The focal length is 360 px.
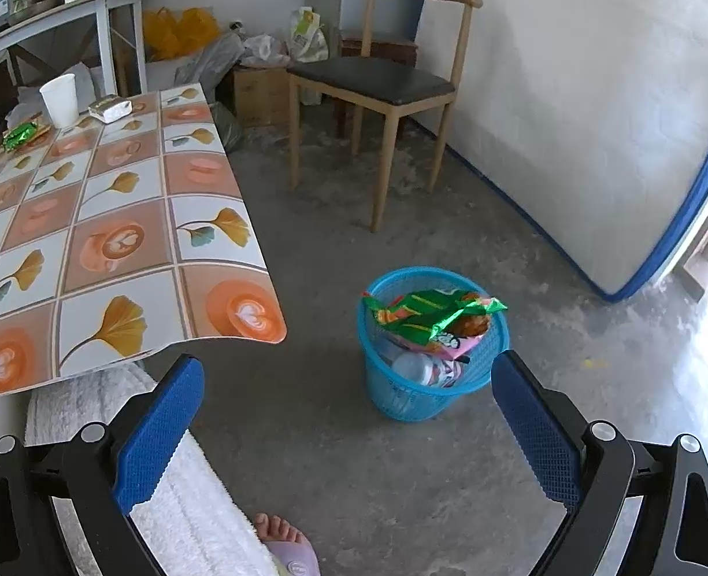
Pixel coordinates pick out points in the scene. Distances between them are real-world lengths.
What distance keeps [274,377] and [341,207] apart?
57.7cm

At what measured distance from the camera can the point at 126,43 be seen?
1103 millimetres

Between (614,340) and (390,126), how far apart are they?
79.8cm

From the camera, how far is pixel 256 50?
1.242m

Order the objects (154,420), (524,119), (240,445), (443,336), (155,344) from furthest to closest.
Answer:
(524,119), (240,445), (443,336), (155,344), (154,420)

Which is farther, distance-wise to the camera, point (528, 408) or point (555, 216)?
point (555, 216)

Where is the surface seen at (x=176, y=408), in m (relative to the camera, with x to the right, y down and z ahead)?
(-0.048, 0.034, 0.085)

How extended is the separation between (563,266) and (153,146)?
1058mm

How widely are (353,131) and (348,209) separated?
39.0 cm

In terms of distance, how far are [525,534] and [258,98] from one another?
167.7 centimetres

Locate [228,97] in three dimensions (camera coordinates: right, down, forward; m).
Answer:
(-0.562, -0.840, 1.359)

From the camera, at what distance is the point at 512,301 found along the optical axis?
831mm

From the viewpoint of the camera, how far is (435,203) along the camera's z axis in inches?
43.33

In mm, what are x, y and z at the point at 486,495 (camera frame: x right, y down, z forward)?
(226, 360, 507)

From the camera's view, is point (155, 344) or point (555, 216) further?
point (555, 216)

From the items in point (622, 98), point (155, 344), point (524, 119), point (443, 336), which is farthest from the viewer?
point (524, 119)

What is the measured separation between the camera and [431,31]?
1.276 metres

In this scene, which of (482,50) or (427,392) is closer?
(427,392)

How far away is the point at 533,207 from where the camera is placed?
107.0 cm

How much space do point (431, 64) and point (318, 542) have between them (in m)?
1.700

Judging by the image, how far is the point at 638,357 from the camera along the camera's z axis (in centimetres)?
71.6

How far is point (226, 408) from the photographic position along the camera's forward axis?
1.925 ft

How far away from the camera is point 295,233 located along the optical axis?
93.9 cm
